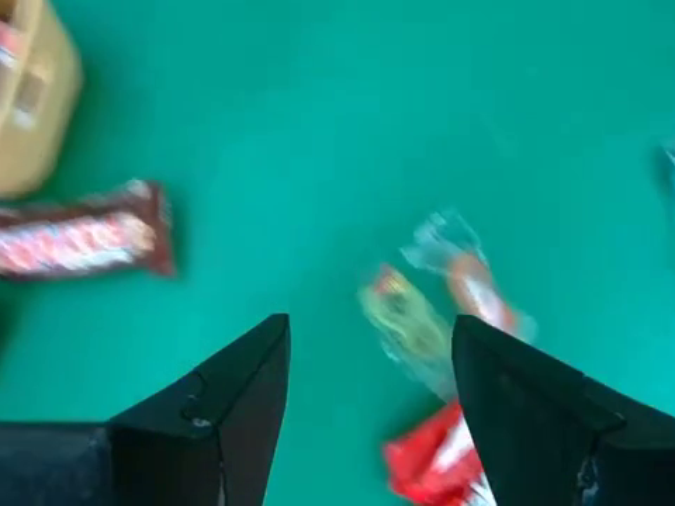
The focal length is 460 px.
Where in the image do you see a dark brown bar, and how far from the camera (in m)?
[66, 241], 0.194 m

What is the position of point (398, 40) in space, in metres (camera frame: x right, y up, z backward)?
(0.032, 0.111, -0.239)

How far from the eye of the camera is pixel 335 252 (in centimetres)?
22.5

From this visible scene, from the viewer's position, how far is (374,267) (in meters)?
0.226

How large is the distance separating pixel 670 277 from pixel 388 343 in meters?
0.151

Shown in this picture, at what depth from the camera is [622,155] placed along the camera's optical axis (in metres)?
0.244

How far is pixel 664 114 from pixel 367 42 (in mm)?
162

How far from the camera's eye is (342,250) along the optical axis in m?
0.226

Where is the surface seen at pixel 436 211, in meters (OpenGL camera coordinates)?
(0.049, 0.021, -0.232)

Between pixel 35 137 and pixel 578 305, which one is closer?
pixel 35 137

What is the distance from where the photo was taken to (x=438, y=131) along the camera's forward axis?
23.6 centimetres

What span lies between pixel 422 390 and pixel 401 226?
8.0 centimetres

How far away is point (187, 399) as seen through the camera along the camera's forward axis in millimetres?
64

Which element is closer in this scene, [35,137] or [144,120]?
[35,137]

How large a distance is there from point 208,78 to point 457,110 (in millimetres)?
128

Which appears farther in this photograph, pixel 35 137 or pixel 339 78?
pixel 339 78

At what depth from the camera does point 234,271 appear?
0.220 metres

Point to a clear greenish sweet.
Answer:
(408, 316)

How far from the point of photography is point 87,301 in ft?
0.695
